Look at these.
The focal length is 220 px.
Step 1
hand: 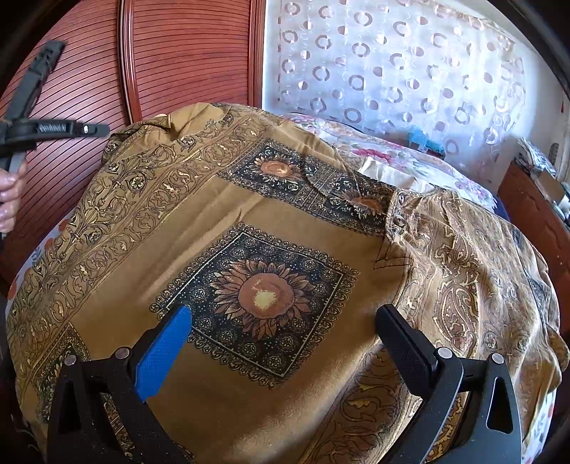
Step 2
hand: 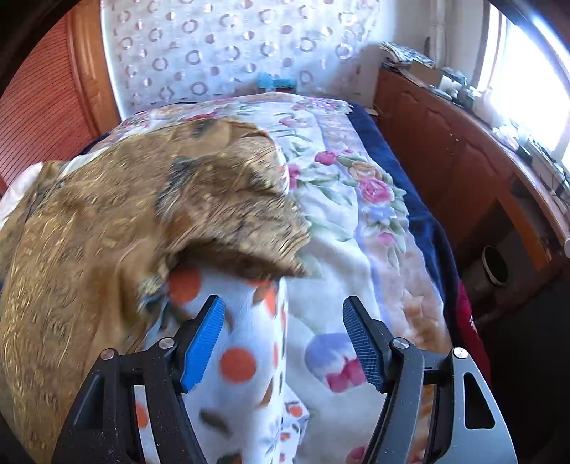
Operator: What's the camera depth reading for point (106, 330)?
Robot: approximately 0.100m
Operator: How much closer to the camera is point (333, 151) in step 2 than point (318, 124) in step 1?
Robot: 0.412m
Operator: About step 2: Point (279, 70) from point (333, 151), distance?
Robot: approximately 1.286m
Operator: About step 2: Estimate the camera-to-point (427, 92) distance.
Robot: approximately 0.856m
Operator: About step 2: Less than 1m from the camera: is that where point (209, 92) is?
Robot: no
